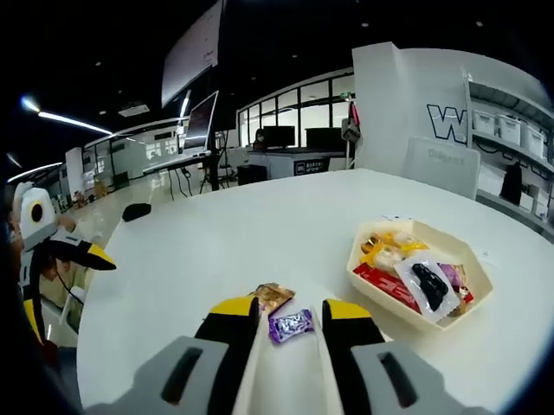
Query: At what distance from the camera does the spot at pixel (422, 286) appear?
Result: 0.130 metres
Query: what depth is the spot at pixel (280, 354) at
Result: 0.117 metres
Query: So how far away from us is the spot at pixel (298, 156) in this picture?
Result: 2.062 metres
